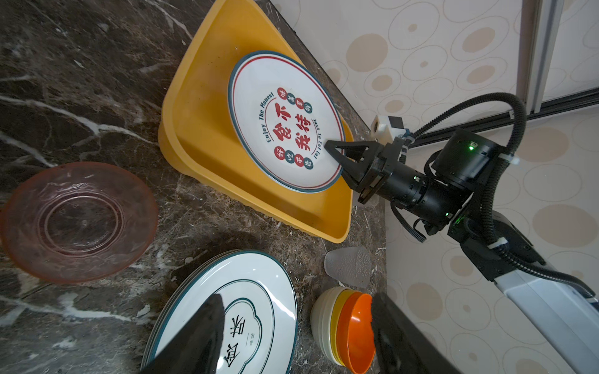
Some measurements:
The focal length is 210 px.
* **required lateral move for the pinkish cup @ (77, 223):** left
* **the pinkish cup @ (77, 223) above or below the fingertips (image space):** above
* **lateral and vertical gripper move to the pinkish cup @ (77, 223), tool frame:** 195 mm to the left, 23 mm down
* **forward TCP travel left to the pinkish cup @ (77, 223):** 95 mm
